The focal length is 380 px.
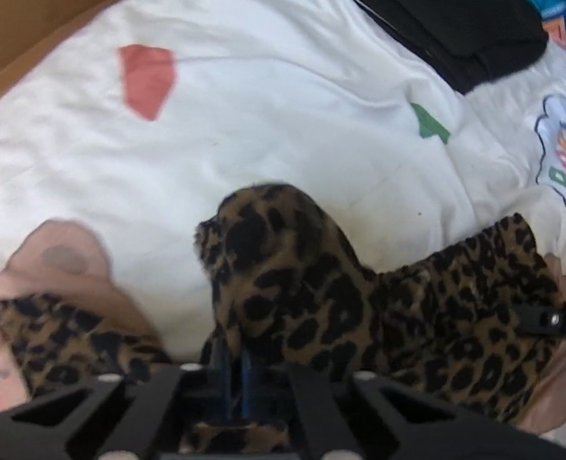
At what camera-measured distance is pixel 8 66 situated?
268mm

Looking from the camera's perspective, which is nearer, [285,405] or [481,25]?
[285,405]

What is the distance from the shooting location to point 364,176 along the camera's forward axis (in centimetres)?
27.0

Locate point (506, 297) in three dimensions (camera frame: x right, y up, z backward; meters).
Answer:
(0.165, -0.045, -0.237)

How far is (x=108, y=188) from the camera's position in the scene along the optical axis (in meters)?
0.243

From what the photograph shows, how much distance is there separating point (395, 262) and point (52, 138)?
27.3cm

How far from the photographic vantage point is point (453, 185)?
28.0 cm

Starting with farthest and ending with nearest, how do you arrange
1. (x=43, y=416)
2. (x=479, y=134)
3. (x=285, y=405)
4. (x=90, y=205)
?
(x=479, y=134) → (x=90, y=205) → (x=285, y=405) → (x=43, y=416)

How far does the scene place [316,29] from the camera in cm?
29.4

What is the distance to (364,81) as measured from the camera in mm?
288

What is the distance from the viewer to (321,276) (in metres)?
0.167

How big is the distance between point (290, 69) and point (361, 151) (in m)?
0.086

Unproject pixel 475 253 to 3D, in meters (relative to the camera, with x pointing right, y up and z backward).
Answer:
(0.139, -0.015, -0.246)

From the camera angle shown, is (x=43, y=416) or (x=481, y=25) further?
(x=481, y=25)

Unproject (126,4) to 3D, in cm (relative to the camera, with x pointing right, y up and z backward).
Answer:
(-13.5, 21.0, -27.9)

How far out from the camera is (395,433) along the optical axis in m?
0.065

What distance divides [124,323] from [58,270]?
61mm

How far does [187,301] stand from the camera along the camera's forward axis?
9.11 inches

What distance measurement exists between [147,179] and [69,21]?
19.5cm

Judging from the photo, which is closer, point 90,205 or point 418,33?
point 90,205

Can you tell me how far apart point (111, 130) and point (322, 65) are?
17.4 cm

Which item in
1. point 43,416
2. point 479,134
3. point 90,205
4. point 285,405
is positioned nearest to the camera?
point 43,416

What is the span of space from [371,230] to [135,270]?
16.3 centimetres
